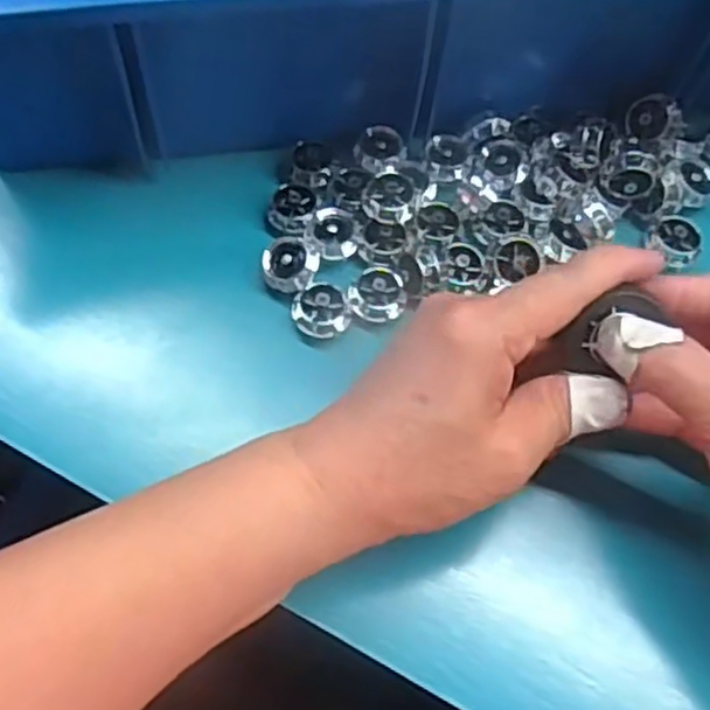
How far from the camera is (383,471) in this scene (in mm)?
273

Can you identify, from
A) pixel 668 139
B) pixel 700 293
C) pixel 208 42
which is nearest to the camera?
pixel 700 293

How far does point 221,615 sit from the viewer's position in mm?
279

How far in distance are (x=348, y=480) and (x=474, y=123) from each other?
205 mm

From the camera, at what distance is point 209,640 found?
28.6 cm

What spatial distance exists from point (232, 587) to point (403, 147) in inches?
8.76

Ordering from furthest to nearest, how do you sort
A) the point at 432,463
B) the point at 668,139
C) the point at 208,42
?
the point at 668,139, the point at 208,42, the point at 432,463

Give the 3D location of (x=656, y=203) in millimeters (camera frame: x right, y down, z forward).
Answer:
(140, -70, 392)

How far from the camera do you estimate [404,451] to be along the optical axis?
0.27 metres

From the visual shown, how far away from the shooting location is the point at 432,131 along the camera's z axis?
394mm

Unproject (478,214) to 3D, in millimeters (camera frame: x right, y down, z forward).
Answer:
(56, -64, 381)

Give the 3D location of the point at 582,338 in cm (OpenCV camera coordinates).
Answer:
(8.1, -0.6, 30.5)

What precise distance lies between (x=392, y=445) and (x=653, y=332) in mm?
96

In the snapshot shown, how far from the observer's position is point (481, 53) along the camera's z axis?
411 millimetres

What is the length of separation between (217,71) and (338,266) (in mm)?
103

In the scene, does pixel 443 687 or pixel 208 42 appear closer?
pixel 443 687

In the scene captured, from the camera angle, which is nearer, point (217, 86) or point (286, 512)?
point (286, 512)

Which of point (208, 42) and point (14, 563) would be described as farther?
point (208, 42)

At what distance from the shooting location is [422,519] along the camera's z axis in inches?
11.11

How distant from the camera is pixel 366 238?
372 mm

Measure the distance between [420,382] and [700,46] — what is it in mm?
229

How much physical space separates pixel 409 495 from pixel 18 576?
0.13 m

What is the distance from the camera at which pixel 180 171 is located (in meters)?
0.40
